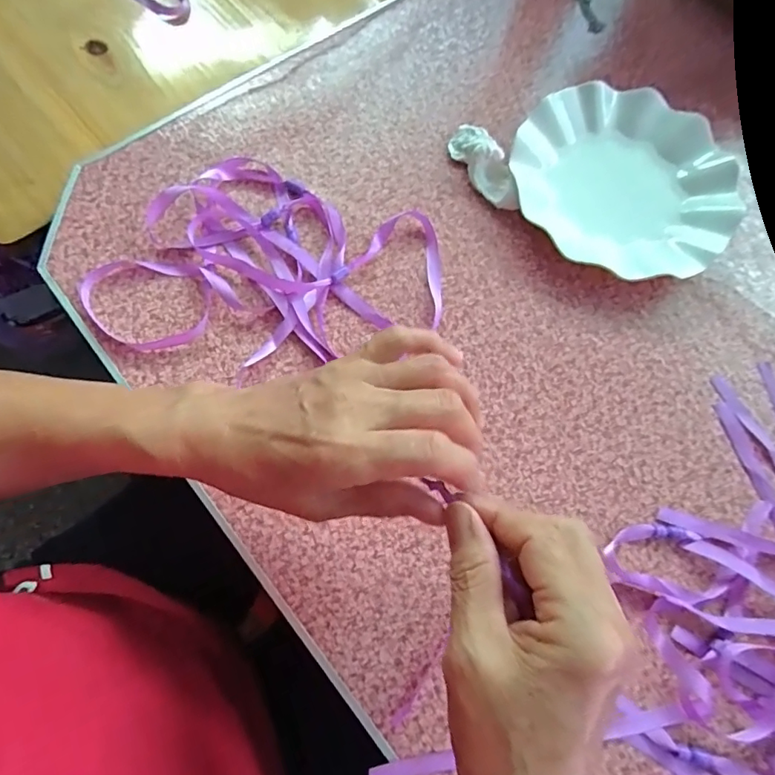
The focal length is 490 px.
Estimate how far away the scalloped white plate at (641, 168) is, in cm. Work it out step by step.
Opposite edges: (509, 168), (739, 168)
Physical size: about 19.2 cm
Size in the image = 739 - 509 = 230 px
Depth = focal length * physical size / size in the image = 490 * 19.2 / 230 = 40.9 cm
